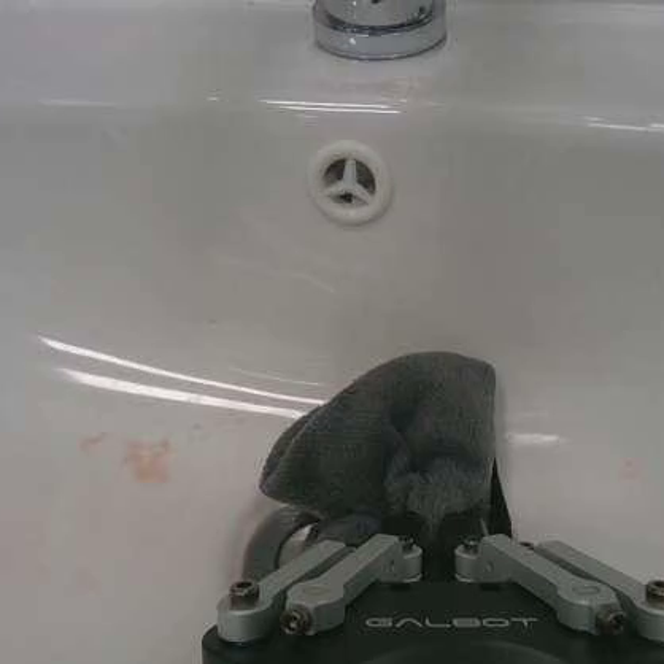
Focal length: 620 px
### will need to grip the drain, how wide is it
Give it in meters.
Approx. 0.027 m

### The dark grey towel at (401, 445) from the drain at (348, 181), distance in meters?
Approx. 0.090 m

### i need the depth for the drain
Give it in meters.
Approx. 0.208 m

